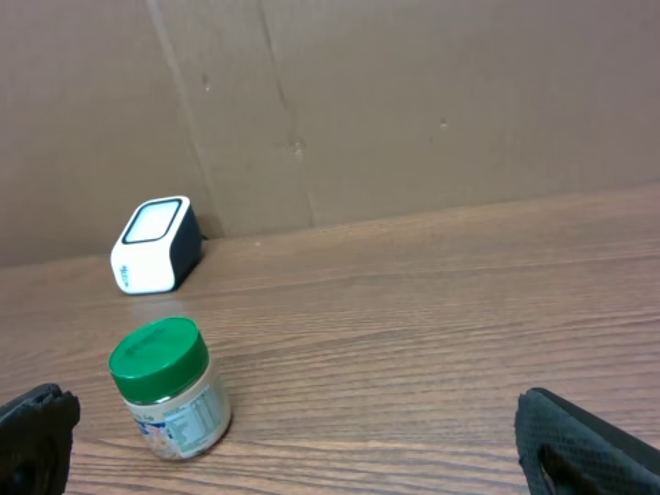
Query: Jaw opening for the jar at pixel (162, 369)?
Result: 6.4 cm
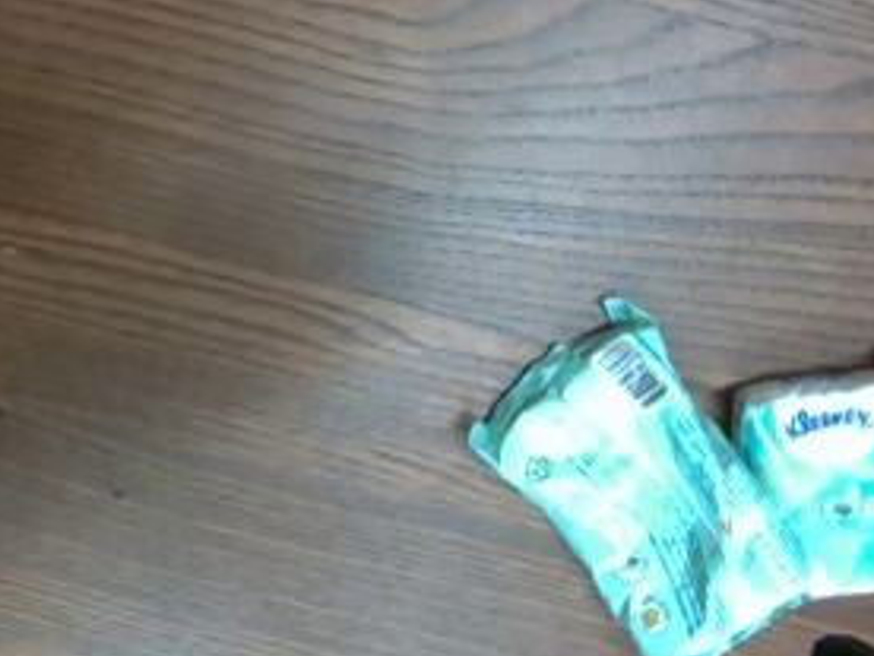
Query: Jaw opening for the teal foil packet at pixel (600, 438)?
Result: 6.4 cm
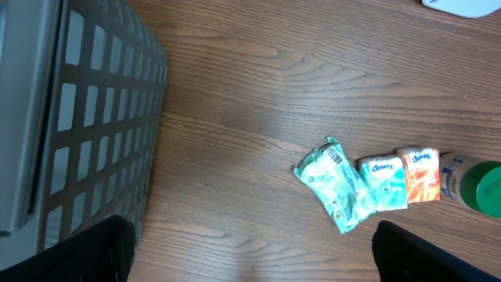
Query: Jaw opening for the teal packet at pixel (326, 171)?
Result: 6.4 cm
